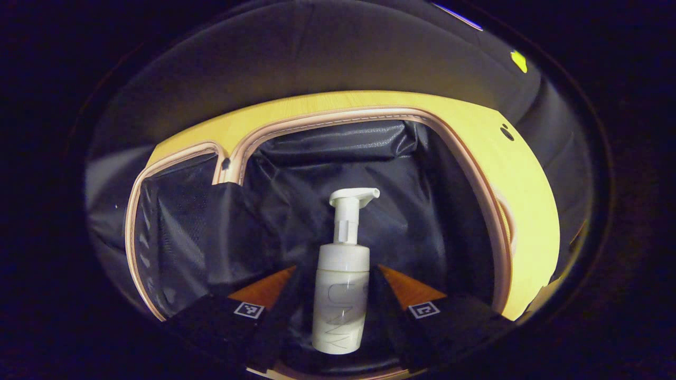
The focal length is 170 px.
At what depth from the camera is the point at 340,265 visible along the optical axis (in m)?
0.110

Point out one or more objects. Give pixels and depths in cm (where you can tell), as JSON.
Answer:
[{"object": "white pump bottle", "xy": [340, 264], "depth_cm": 11.0}, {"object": "mesh pocket", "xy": [175, 221]}, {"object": "yellow wooden table", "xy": [528, 200]}]

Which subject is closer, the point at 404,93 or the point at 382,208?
the point at 382,208

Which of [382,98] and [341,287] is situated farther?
[382,98]

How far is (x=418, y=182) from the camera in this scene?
0.196 meters

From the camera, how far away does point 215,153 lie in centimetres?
16.5

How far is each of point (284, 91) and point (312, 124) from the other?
0.184 metres

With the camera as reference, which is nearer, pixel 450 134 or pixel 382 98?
pixel 450 134

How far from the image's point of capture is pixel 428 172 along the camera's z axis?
7.52 inches

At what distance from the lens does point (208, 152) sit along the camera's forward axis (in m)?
0.166

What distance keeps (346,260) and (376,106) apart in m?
0.178

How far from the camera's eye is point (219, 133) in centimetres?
26.2

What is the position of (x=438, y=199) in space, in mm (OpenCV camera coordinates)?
(115, 7, 181)

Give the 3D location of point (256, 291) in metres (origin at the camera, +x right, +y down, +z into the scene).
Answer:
(-0.056, 0.073, 0.085)

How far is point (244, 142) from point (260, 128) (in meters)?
0.025

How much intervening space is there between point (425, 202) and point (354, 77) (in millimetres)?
280

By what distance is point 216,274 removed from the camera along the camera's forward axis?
3.67 inches

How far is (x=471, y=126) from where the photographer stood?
0.276 m
